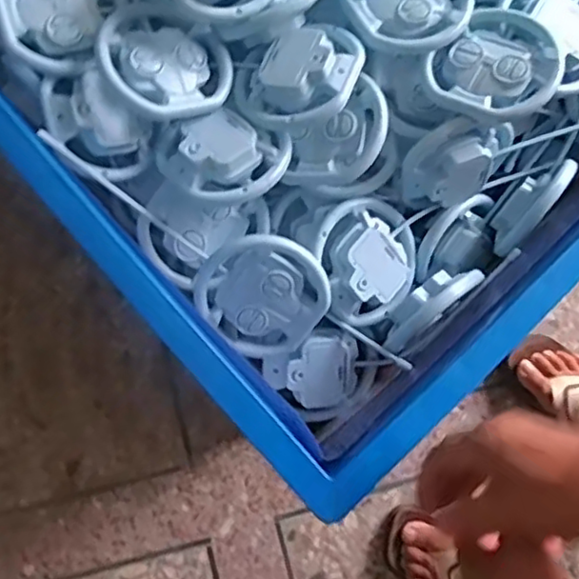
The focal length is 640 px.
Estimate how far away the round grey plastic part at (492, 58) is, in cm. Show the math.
Endpoints: (421, 65), (564, 65)
Actual size ≈ 12.0 cm
Size in pixels = 564 − 421 = 143 px
Depth = focal length × actual size ÷ size in pixels = 640 × 12.0 ÷ 143 = 53.7 cm
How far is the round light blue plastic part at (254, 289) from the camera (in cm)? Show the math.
Endpoints: (215, 251), (305, 340)
Actual size ≈ 10.4 cm
Size in pixels = √((305 − 215)² + (340 − 251)²) = 127 px
Depth = focal length × actual size ÷ size in pixels = 640 × 10.4 ÷ 127 = 52.4 cm
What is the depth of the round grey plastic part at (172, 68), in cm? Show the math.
Endpoints: (95, 61), (232, 61)
Actual size ≈ 11.1 cm
Size in pixels = 232 − 95 = 137 px
Depth = focal length × actual size ÷ size in pixels = 640 × 11.1 ÷ 137 = 51.9 cm
